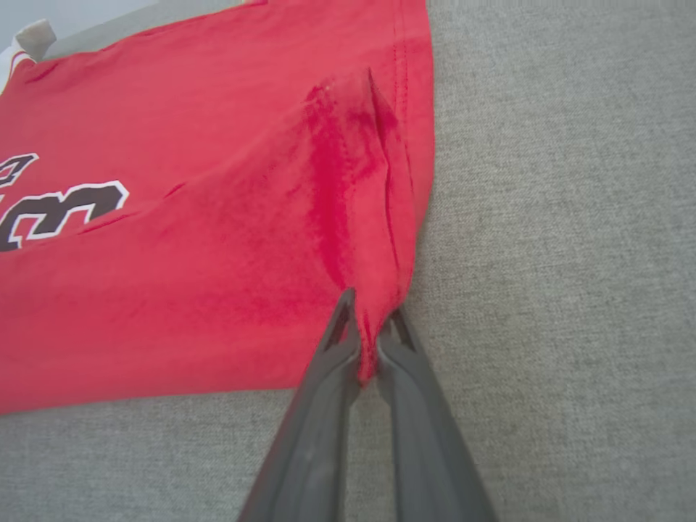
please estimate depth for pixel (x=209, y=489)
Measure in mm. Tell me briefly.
From the viewpoint of this photo, pixel (x=209, y=489) is 112 millimetres away.
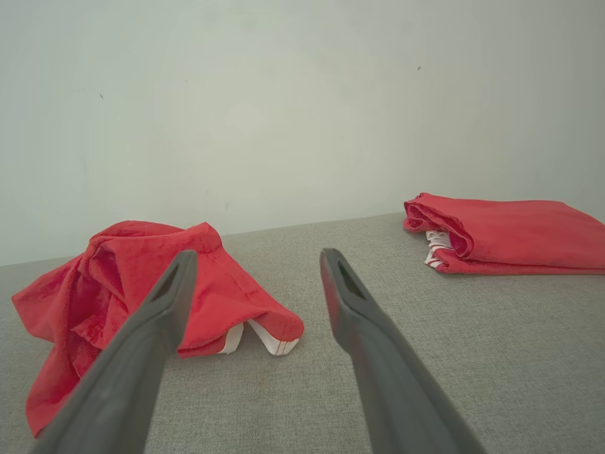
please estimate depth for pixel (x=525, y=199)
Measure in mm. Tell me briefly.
From the viewpoint of this photo, pixel (x=525, y=199) is 658 millimetres away.
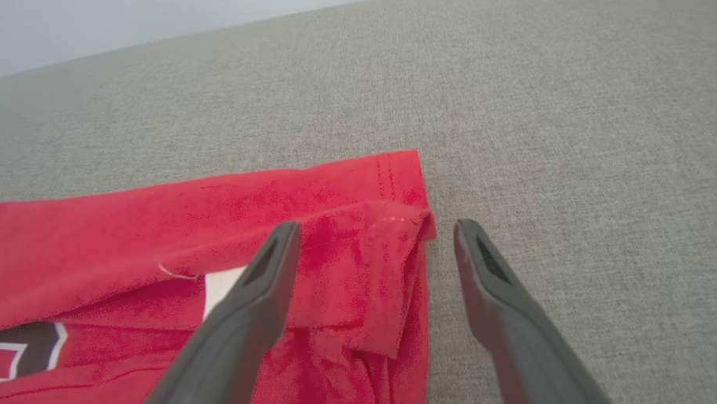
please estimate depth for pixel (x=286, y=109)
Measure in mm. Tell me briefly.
From the viewpoint of this photo, pixel (x=286, y=109) is 233 millimetres away.
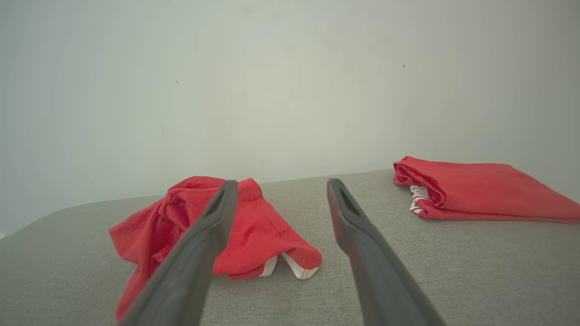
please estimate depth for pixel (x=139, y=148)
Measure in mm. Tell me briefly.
From the viewpoint of this photo, pixel (x=139, y=148) is 665 millimetres away.
